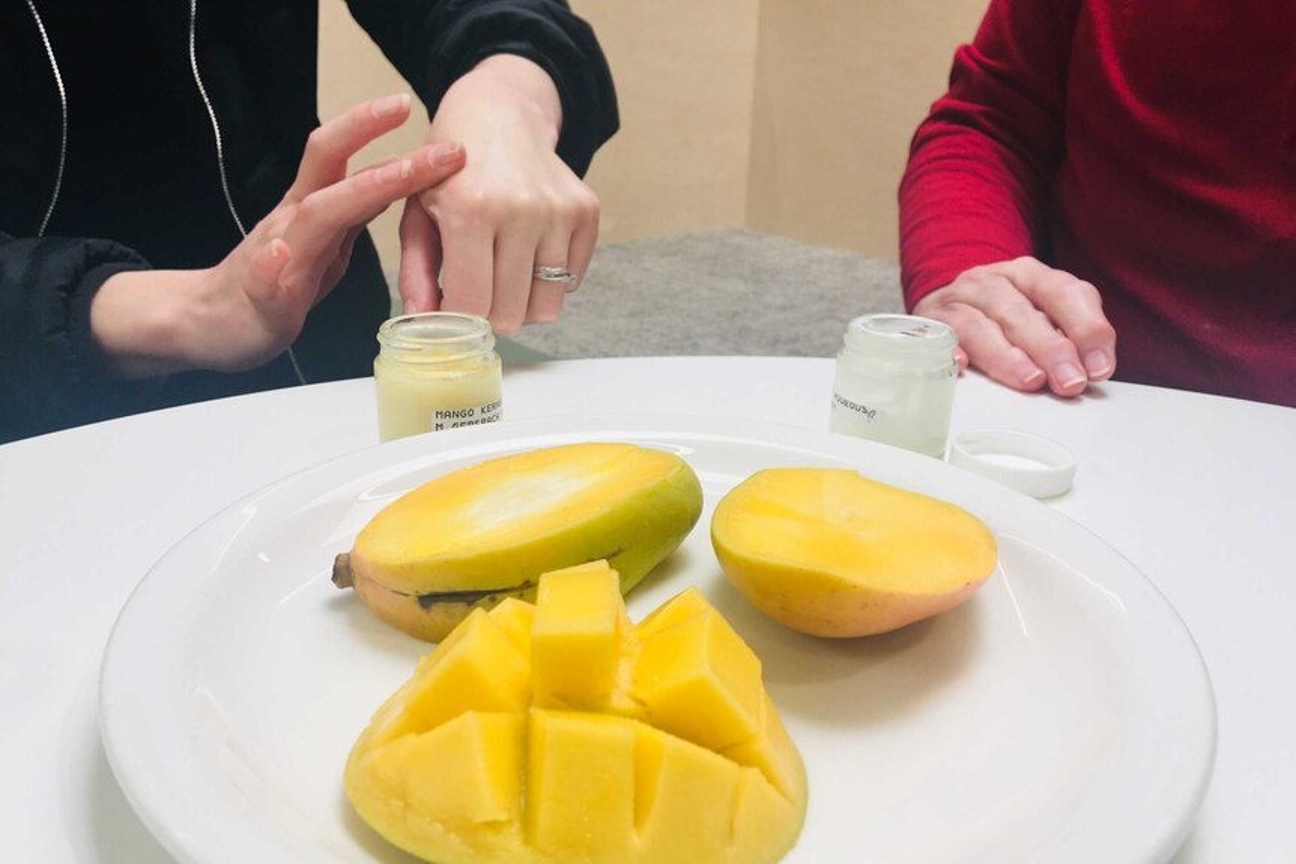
- What depth would a depth sensor at the camera report for the spot at pixel (x=1051, y=233)?
A. 52.3 centimeters
B. 177.4 centimeters
C. 78.6 centimeters
D. 118.1 centimeters
- C. 78.6 centimeters
- Estimate depth: the mango half with yellow flesh at (x=517, y=531).
A. 103.0 centimeters
B. 161.6 centimeters
C. 65.7 centimeters
D. 41.9 centimeters
- D. 41.9 centimeters
- what is distance of the spot at pixel (x=981, y=71) to the camera
A. 24.2 centimeters
B. 43.8 centimeters
C. 13.4 centimeters
D. 79.3 centimeters
- D. 79.3 centimeters
- How far is the frosted glass jar at (x=896, y=382) from where the picture was taken?
A. 118.6 centimeters
B. 53.2 centimeters
C. 79.4 centimeters
- B. 53.2 centimeters
- the camera and the white plastic lid at (x=1017, y=460) more than 140 centimeters apart?
A. Yes
B. No
- B. No
- The mango half with yellow flesh at (x=517, y=531) is how far from the white plastic lid at (x=1017, y=460)?
A. 4.1 centimeters
B. 12.3 centimeters
C. 7.1 centimeters
D. 21.4 centimeters
- D. 21.4 centimeters
- The spot at pixel (x=1199, y=214) — depth?
A. 158.0 centimeters
B. 69.7 centimeters
C. 104.9 centimeters
- B. 69.7 centimeters
- Say the depth of the spot at pixel (x=1272, y=93).
A. 42.9 centimeters
B. 165.5 centimeters
C. 105.5 centimeters
D. 67.2 centimeters
- D. 67.2 centimeters
